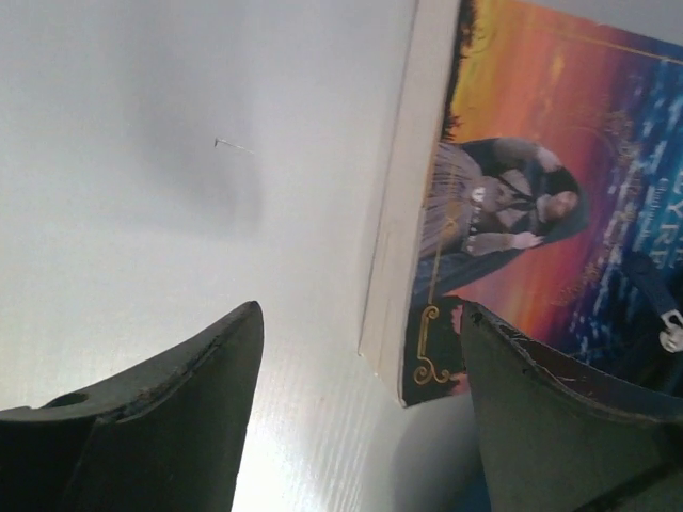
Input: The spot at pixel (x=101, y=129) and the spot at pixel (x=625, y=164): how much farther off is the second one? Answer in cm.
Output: Roughly 4.9cm
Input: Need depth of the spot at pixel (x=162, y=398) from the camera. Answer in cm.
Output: Roughly 7.7cm
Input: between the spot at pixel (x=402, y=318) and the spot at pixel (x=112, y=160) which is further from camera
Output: The spot at pixel (x=402, y=318)
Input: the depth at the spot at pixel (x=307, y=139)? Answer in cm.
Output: Roughly 15.6cm
